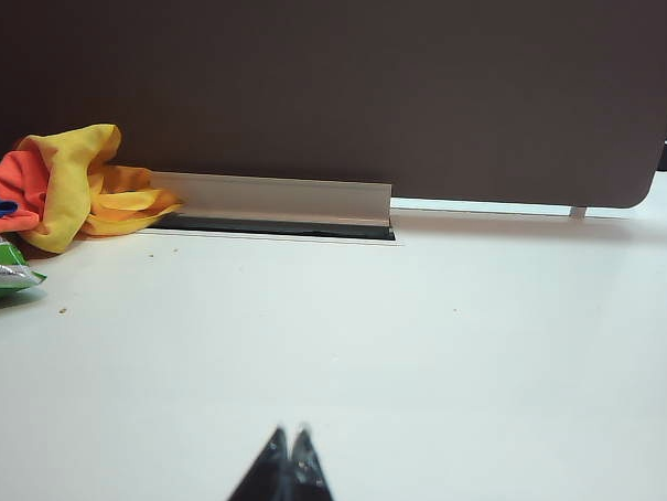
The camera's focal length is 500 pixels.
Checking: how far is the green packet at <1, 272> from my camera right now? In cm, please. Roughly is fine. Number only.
50
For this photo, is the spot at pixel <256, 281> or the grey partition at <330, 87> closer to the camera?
spot at pixel <256, 281>
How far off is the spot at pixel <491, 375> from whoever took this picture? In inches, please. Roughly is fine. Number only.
17
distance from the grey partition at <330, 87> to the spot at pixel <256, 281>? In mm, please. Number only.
336
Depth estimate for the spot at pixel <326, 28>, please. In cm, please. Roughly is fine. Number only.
71
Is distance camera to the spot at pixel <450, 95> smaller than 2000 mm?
yes
